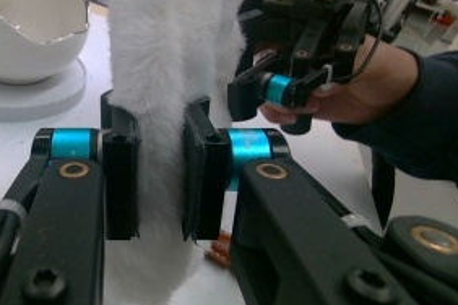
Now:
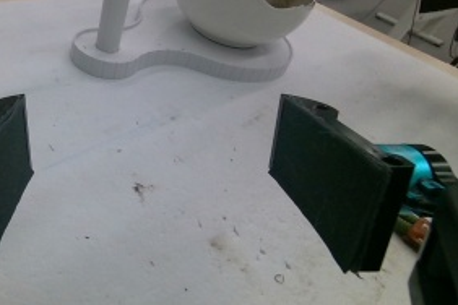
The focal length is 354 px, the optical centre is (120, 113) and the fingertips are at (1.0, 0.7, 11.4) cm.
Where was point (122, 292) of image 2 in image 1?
out of view
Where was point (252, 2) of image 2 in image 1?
[17, 41]
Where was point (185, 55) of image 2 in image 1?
out of view
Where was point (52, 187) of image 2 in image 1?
out of view
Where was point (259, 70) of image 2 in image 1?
[50, 104]
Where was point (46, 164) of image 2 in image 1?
out of view
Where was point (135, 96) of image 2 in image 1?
out of view
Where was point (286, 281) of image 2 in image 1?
out of view
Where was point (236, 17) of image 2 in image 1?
[9, 56]
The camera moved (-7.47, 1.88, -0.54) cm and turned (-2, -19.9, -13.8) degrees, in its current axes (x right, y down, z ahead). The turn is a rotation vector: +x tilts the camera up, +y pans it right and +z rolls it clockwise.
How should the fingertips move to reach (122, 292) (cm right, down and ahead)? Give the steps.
Match in image 1: out of view, so can't triangulate
Estimated depth ≈ 15.6 cm
Right of the camera = (x - centre x) * depth / focal length = (122 - 120) * 15.6 / 354 = 0.1 cm
Down from the camera = (y - centre y) * depth / focal length = (292 - 113) * 15.6 / 354 = 7.9 cm
Offset = (right, down, depth) - fingertips = (0.1, 7.9, 15.6) - (1.0, 0.7, 11.4) = (-0.9, 7.2, 4.2) cm
Between the fingers? no
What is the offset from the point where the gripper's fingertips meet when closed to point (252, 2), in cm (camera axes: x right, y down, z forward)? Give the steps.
Match in image 1: (17, 41)
Lens distortion: small
With the camera's turn undone = (17, 41) rotated by (2, 19.9, 13.8) degrees = (162, 23)
Shift in x = 162 - 252 = -90 px
Pixels from centre = 162 - 120 = 42 px
Depth = (focal length * move right - pixels from centre * move ahead) / shift = (354 * (-7.47) - 42 * (-0.54)) / (-90) = (-2644.38 - (-22.68)) / (-90) = -2621.7 / (-90) = 29.1 cm
Right of the camera = (x - centre x) * depth / focal length = (252 - 120) * 29.1 / 354 = 10.9 cm
Down from the camera = (y - centre y) * depth / focal length = (2 - 113) * 29.1 / 354 = -9.1 cm
Offset = (right, down, depth) - fingertips = (10.9, -9.1, 29.1) - (1.0, 0.7, 11.4) = (9.9, -9.8, 17.7) cm
Between the fingers? no
